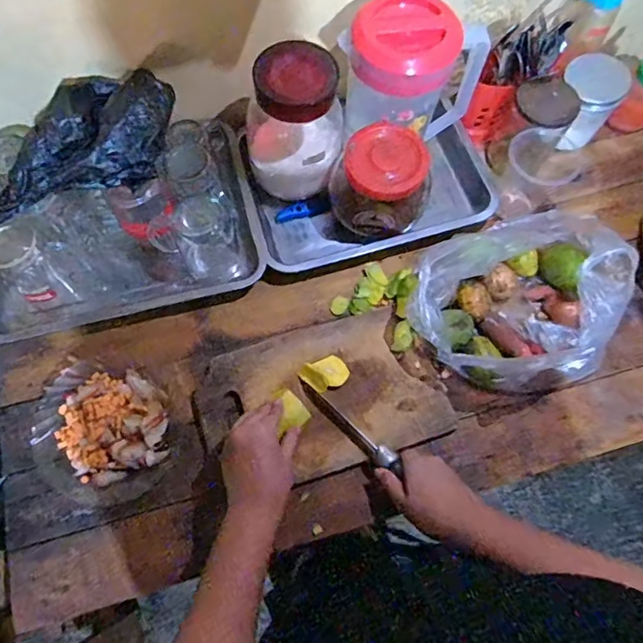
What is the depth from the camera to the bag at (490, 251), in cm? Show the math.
Edge pixels: (408, 302), (630, 302)
True span across the line of sight ≈ 27.4 cm
Span in pixels = 630 - 408 = 222 px
Focal length ≈ 510 px
Depth = focal length × true span / span in pixels = 510 × 27.4 / 222 = 62.9 cm
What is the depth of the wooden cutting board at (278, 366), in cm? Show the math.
Edge pixels: (207, 452), (418, 380)
True span across the line of sight ≈ 28.4 cm
Span in pixels = √((418 - 207)² + (452 - 380)²) = 223 px
Depth = focal length × true span / span in pixels = 510 × 28.4 / 223 = 65.0 cm
